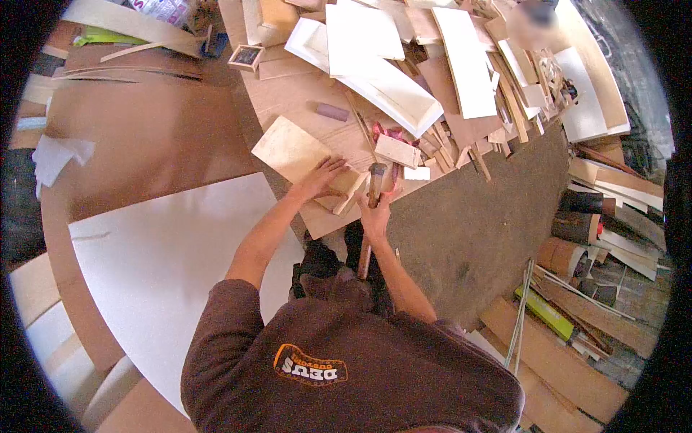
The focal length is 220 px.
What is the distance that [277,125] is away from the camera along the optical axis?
628 mm

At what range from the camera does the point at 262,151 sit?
24.69 inches

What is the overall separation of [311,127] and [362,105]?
0.609 ft

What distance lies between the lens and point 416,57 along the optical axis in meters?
0.61

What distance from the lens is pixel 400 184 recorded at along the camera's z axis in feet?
2.33

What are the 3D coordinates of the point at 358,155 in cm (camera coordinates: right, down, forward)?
(4.8, -16.8, 69.1)

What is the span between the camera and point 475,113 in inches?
25.21

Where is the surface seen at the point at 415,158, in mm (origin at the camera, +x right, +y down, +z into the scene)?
(235, -163, 687)

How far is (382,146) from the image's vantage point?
2.253 ft

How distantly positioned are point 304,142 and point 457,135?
0.55 metres

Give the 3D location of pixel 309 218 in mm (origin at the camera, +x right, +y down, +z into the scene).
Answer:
(-107, 32, 686)

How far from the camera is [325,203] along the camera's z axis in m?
0.68

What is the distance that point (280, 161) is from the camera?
63.1cm

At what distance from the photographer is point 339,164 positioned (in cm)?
64.8
